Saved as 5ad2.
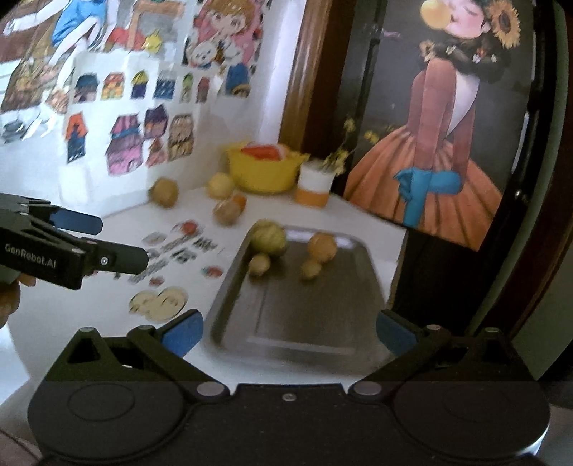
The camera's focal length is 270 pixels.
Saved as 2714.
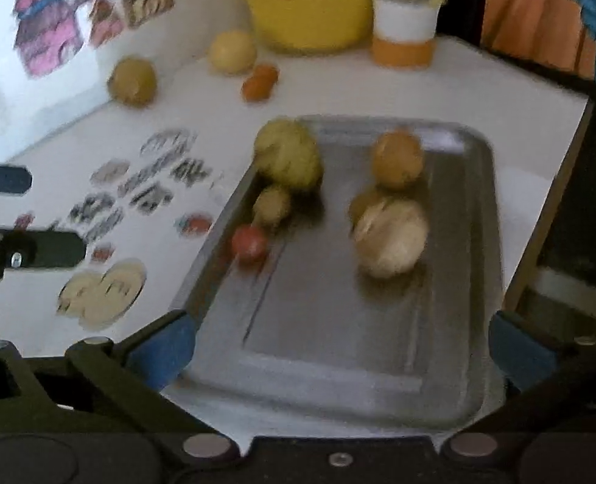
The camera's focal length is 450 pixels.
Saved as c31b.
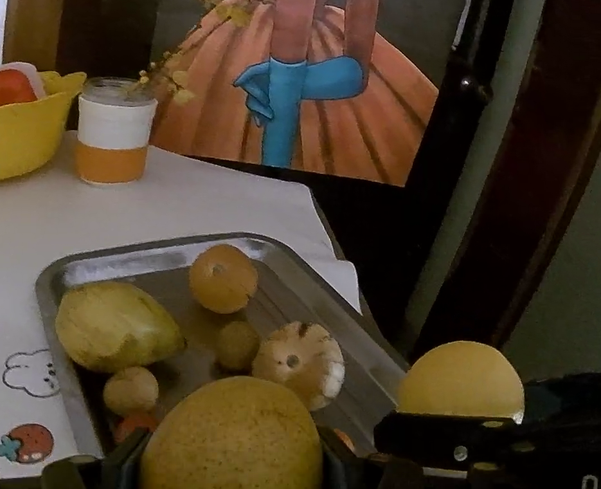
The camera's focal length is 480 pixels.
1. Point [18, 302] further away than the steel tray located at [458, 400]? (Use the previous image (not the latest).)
yes
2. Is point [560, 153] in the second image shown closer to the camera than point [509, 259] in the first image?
yes
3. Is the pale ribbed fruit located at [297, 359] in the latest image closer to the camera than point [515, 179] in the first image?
yes
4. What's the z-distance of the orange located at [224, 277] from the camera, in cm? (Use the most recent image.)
31.1
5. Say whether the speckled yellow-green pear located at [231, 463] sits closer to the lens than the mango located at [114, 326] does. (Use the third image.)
yes
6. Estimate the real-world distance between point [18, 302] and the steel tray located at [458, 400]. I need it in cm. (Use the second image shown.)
31.7
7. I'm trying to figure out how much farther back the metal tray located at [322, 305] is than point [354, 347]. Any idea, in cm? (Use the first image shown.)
6.1
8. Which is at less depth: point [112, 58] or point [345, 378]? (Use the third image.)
point [345, 378]
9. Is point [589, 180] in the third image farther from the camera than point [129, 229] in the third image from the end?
yes
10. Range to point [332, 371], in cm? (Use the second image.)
25.5
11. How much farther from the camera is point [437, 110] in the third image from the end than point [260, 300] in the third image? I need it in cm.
37.0
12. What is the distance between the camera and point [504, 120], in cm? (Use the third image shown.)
96.4
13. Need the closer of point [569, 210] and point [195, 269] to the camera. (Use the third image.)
point [195, 269]
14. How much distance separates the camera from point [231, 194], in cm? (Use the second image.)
36.3
